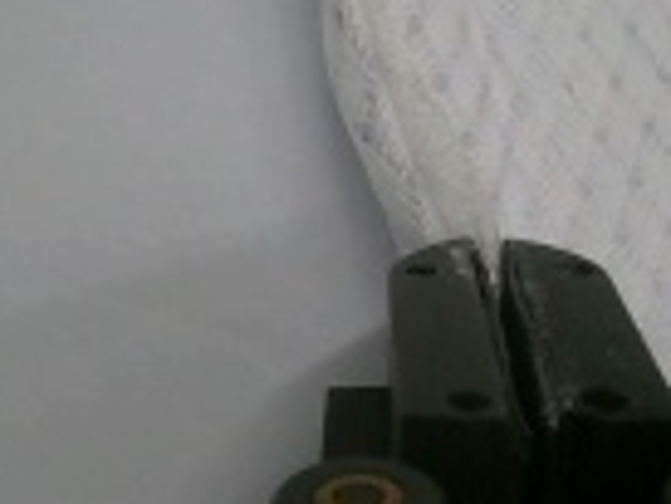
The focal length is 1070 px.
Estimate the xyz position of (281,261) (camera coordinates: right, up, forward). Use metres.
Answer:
(-0.007, -0.002, 0.152)

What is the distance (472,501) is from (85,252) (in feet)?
0.260

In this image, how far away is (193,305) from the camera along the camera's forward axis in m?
0.147

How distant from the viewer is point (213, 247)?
15.0cm

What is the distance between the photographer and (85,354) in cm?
14.1

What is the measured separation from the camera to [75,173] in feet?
0.487

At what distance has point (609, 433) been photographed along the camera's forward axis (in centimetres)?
8.2

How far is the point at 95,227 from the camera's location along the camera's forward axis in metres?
0.147

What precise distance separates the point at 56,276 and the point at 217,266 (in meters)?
0.022

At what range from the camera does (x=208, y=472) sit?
5.51 inches

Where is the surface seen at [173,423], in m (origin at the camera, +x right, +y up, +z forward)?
(-0.021, -0.023, 0.141)

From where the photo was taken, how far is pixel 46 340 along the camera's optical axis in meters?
0.140

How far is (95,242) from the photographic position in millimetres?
146

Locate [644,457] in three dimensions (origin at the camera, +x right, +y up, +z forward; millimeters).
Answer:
(24, -16, 82)
